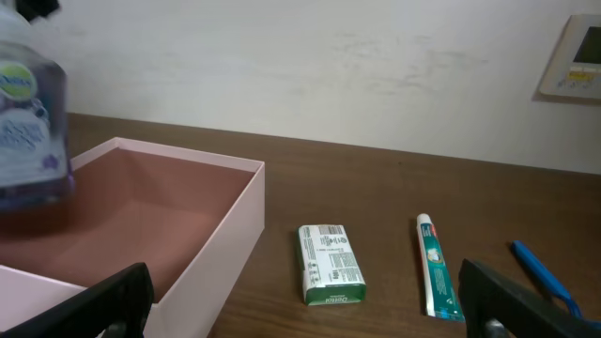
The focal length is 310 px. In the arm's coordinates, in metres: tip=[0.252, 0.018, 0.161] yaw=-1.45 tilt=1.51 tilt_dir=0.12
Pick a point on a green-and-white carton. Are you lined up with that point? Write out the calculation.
Green-and-white carton: pixel (332, 277)
Spot straight below the gripper: below the image
Gap right in the image ≈ 0.041 m
Gap up in the image ≈ 0.133 m
Image right, in the arm's axes = (cos(yaw), sin(yaw)) = (cos(-1.45), sin(-1.45)) = (0.121, -0.993)
Image up, in the arm's axes = (-sin(yaw), cos(yaw)) = (0.993, 0.121)
Move = gap right · image right + gap up · image up = 0.041 · (0.121, -0.993) + 0.133 · (0.993, 0.121) = (0.137, -0.025) m
Goal = tip + move = (0.252, 0.018) + (0.137, -0.025) = (0.389, -0.007) m
Distance to move = √(0.137² + (-0.025)²) = 0.139 m
Lined up (within 0.02 m)? 0.139 ≥ 0.02, so no
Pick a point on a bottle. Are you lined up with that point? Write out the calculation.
Bottle: pixel (36, 178)
Spot straight below the gripper: below the image
Gap right in the image ≈ -0.174 m
Gap up in the image ≈ 0.105 m
Image right, in the arm's axes = (cos(yaw), sin(yaw)) = (cos(-1.45), sin(-1.45)) = (0.121, -0.993)
Image up, in the arm's axes = (-sin(yaw), cos(yaw)) = (0.993, 0.121)
Move = gap right · image right + gap up · image up = -0.174 · (0.121, -0.993) + 0.105 · (0.993, 0.121) = (0.083, 0.185) m
Goal = tip + move = (0.252, 0.018) + (0.083, 0.185) = (0.335, 0.203) m
Distance to move = √(0.083² + 0.185²) = 0.203 m
Lined up (within 0.02 m)? 0.203 ≥ 0.02, so no
